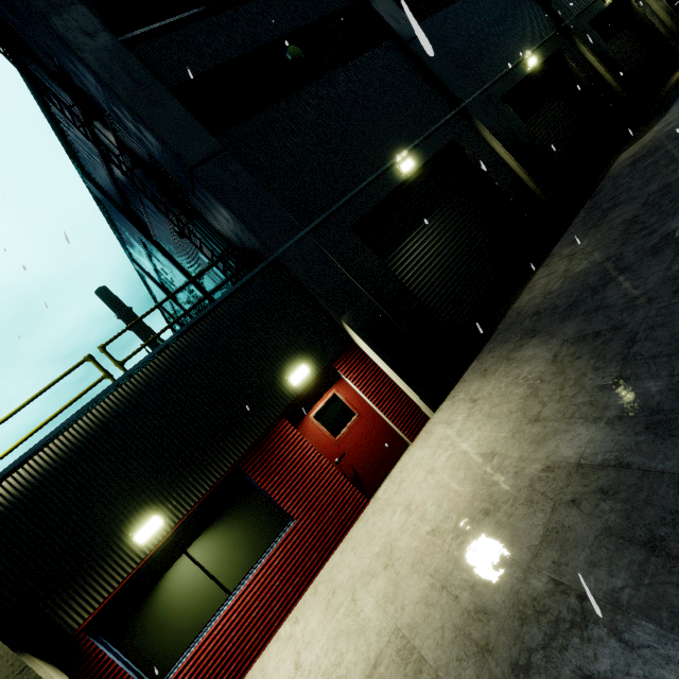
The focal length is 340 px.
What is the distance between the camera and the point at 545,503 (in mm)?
3697

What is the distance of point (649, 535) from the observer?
2752mm

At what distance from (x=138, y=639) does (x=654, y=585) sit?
22.5 ft

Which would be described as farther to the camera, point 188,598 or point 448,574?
point 188,598

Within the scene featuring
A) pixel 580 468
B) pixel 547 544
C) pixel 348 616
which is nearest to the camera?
pixel 547 544

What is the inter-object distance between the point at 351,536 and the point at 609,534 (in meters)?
4.35

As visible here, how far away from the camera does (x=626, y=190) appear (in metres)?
9.05

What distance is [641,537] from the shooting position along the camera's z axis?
2785 millimetres

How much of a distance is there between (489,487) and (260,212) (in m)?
6.68

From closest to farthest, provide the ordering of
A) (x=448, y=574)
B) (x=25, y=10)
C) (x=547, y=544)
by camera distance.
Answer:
(x=547, y=544) → (x=448, y=574) → (x=25, y=10)

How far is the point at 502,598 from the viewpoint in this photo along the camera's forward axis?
129 inches

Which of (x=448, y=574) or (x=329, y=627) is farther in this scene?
(x=329, y=627)

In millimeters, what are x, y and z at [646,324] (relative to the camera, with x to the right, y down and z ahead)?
(4184, -210, 4625)

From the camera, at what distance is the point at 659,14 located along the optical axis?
658 inches

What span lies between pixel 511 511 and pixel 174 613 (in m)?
5.59

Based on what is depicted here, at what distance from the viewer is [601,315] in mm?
5586

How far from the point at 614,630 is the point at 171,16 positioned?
1311cm

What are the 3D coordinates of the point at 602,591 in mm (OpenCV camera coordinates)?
(2094, 2009, 2707)

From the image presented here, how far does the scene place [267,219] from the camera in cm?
743

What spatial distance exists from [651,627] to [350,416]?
533 cm

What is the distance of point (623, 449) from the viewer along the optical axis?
3494 millimetres

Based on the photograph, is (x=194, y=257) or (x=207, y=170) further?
(x=194, y=257)

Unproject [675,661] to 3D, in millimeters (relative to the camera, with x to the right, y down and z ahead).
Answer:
(2115, 2028, 2139)
